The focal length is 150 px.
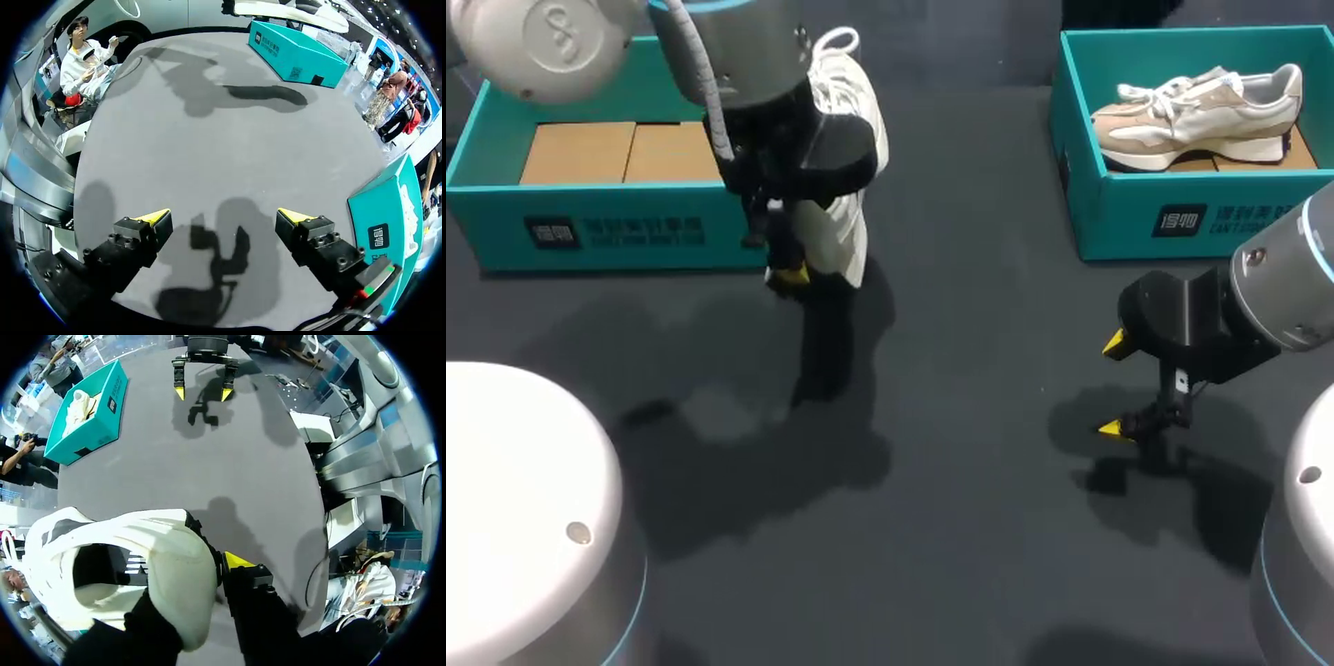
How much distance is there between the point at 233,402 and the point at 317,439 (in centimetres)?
61.3

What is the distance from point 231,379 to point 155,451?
278mm

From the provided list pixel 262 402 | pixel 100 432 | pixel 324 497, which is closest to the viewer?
pixel 100 432

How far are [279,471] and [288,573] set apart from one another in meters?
0.309

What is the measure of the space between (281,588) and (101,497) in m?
0.617

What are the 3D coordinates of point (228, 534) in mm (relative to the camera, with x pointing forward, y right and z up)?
(363, 31, -88)

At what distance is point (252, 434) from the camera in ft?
1.315

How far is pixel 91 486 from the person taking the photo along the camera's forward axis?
0.347 metres

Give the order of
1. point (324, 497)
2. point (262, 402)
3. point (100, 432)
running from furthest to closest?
point (324, 497) → point (262, 402) → point (100, 432)

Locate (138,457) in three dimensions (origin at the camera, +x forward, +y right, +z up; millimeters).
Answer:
(369, -225, 122)

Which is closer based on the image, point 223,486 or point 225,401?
point 223,486

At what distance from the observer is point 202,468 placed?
378mm

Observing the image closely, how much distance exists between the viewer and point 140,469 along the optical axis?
0.366 m

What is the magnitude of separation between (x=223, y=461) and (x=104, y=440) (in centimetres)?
39.3

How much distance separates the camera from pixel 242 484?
381mm

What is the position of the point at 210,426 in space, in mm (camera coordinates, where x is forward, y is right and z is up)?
(395, -15, 219)

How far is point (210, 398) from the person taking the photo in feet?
1.338

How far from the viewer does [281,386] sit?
134.1 centimetres

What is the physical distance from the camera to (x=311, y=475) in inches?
15.72

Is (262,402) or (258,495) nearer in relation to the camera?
(258,495)

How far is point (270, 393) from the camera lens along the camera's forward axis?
42.9 cm

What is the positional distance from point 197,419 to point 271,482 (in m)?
0.288

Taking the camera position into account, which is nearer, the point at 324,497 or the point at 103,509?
the point at 103,509
